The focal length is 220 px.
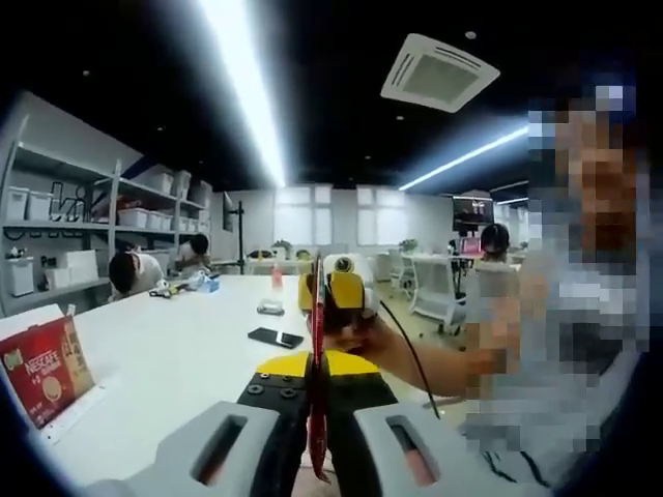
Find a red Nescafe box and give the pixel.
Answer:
(44, 371)

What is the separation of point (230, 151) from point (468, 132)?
12.632ft

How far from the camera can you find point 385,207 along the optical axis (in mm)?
5558

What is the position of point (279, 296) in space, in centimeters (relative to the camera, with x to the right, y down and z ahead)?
(-24.0, 25.5, 115.4)

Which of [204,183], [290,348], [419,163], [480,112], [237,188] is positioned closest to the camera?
[290,348]

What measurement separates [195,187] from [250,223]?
1771 millimetres

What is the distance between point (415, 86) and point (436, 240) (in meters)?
4.784

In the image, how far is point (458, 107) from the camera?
162.2 centimetres

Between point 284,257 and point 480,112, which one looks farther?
point 284,257

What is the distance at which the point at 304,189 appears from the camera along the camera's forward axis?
560.5 centimetres

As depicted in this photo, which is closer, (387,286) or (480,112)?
(480,112)

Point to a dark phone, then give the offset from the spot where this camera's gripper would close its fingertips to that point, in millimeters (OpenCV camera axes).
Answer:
(277, 338), offset (-140, 222, 503)

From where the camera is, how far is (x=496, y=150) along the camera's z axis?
269.4 cm

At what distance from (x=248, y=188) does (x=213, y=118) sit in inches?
127.15

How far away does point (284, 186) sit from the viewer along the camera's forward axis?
18.336 feet

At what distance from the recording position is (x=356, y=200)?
5582 mm

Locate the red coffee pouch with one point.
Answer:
(317, 357)

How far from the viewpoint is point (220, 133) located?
2.614 metres

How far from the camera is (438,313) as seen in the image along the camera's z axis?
1.648m

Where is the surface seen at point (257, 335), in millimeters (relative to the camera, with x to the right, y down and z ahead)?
(-208, 272, 631)
